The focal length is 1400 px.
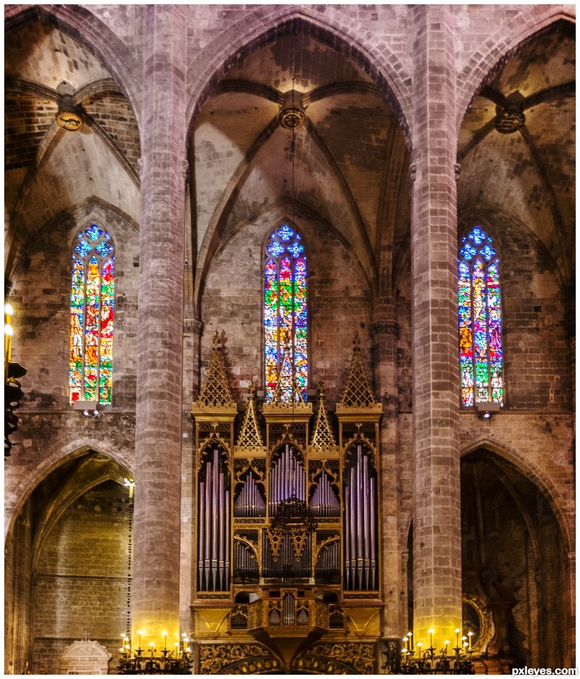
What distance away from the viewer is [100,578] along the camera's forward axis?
37.3 meters

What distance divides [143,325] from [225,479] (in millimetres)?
7519

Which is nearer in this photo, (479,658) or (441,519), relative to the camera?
(441,519)

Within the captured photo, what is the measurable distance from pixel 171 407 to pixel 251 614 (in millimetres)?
7476

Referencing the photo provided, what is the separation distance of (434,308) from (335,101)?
8.13m

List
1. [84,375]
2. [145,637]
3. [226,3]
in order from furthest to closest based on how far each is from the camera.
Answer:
[84,375], [226,3], [145,637]

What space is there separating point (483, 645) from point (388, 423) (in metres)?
6.32

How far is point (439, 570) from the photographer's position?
82.3 ft

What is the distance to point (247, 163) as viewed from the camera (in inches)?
1347

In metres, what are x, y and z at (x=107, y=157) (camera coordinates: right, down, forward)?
(-4.40, -4.39, 33.94)

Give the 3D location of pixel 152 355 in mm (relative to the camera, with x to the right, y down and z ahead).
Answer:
(-2565, 300, 26156)

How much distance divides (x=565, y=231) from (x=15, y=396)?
21016 mm

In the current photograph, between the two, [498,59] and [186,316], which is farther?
[186,316]

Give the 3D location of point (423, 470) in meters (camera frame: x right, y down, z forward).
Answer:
(2.46, 2.41, 25.86)

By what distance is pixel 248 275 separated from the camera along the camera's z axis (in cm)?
3500

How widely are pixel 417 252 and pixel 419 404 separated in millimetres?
3016

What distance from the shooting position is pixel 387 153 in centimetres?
3375

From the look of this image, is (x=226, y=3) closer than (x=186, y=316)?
Yes

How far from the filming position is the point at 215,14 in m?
28.9

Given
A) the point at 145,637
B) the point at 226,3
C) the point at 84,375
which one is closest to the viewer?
the point at 145,637

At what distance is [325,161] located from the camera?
3434 centimetres

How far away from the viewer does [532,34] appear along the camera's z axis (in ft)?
94.4

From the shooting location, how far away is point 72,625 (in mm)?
36438
